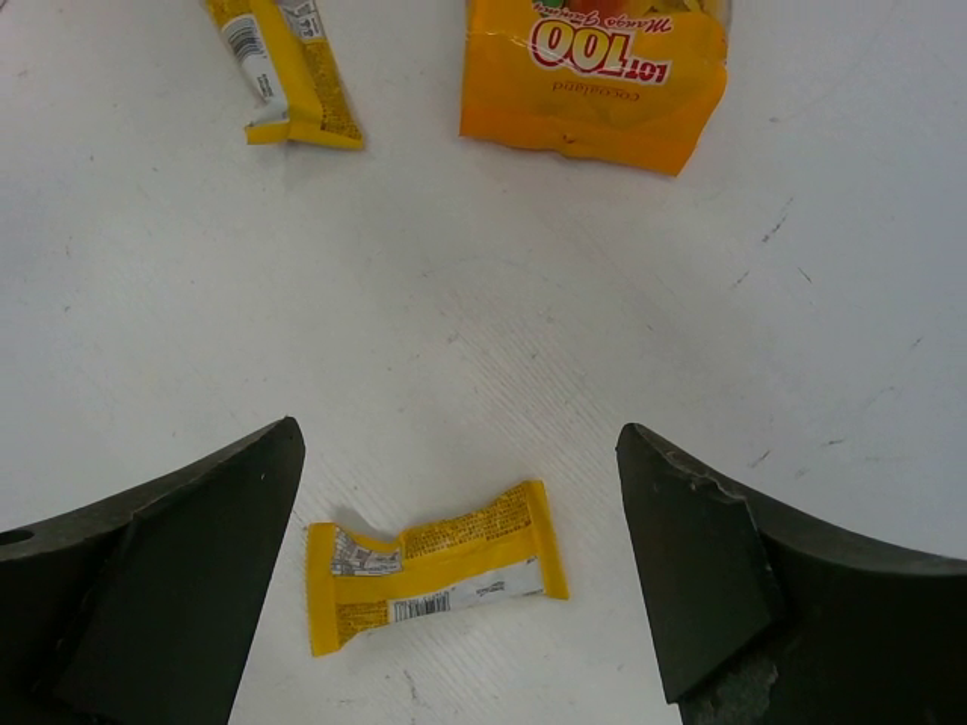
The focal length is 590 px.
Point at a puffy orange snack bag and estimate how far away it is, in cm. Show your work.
Pixel: (585, 79)
Edges: (463, 74), (724, 88)
Size in pixels = √((724 - 463)² + (88 - 74)²) = 261 px
True size ≈ 12.9 cm
Distance from the camera = focal length × true size / size in pixels = 590 × 12.9 / 261 = 29.2 cm
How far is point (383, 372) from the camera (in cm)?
33.4
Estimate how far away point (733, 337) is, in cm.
34.1
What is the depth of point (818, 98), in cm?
35.7
